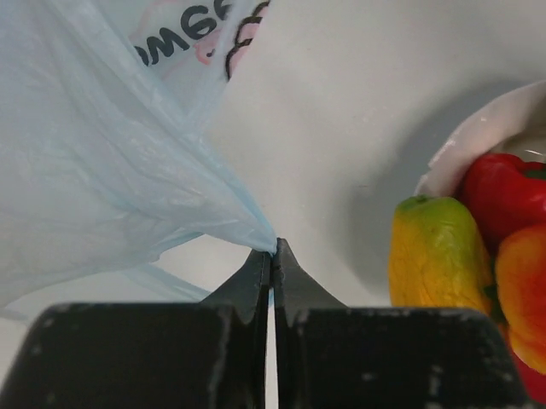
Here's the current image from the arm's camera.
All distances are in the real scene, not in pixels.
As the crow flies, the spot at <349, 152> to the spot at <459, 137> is 0.075 metres.
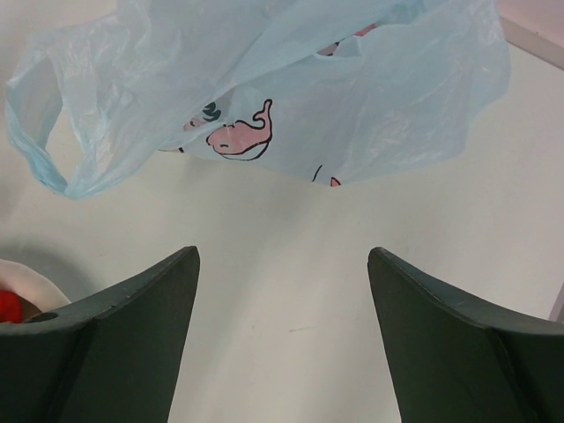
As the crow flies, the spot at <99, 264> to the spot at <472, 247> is 0.405 metres.
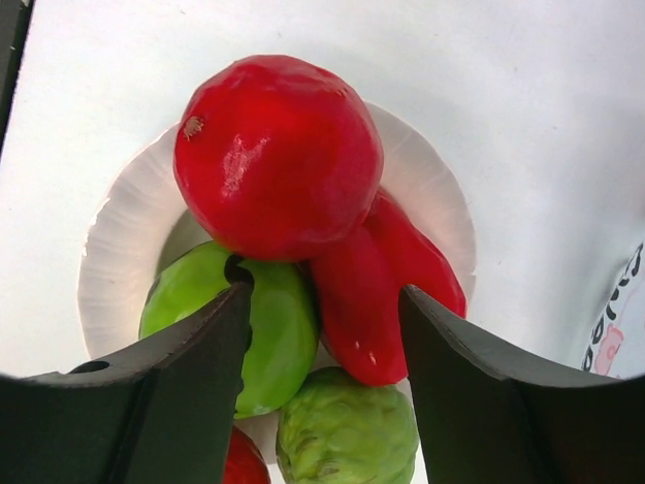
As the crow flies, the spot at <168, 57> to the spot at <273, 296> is 0.132 metres.
